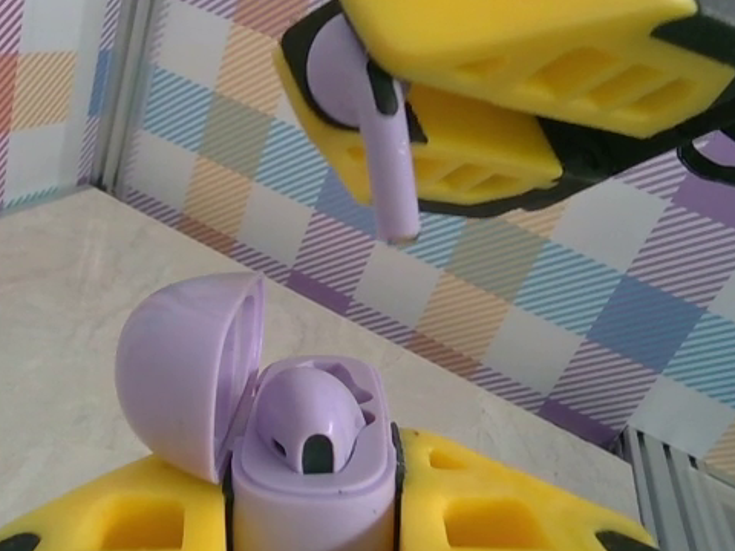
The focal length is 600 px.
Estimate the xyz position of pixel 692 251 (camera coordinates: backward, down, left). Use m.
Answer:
(-0.652, -0.026, -0.336)

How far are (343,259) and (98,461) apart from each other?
417 mm

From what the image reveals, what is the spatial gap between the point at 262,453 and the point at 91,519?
1.9 centimetres

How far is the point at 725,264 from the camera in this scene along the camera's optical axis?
64.8 centimetres

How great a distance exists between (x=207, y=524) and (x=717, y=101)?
0.098 m

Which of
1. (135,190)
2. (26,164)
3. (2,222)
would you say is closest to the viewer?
(2,222)

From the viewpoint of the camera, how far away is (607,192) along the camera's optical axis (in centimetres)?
65.3

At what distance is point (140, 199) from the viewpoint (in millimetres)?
821

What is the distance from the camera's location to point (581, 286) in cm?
69.6

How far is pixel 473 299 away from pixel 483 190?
62.0 centimetres

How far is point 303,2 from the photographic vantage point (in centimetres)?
67.0

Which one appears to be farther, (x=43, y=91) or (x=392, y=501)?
(x=43, y=91)

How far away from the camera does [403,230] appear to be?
0.079m

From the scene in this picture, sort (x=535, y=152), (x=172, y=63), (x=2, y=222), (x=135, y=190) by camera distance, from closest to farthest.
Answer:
(x=535, y=152) < (x=2, y=222) < (x=172, y=63) < (x=135, y=190)

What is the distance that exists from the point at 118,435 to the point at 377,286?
1.301ft

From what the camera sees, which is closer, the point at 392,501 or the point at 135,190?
the point at 392,501

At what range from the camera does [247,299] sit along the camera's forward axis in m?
0.079

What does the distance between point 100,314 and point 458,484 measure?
1.760ft

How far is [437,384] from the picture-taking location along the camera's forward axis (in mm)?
656

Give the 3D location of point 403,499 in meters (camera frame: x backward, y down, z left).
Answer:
(-0.069, 0.025, -0.004)

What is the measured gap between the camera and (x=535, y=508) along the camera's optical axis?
0.068 m

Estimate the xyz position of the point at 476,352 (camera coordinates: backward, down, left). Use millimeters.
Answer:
(-756, 94, -132)

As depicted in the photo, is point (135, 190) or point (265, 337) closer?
point (265, 337)
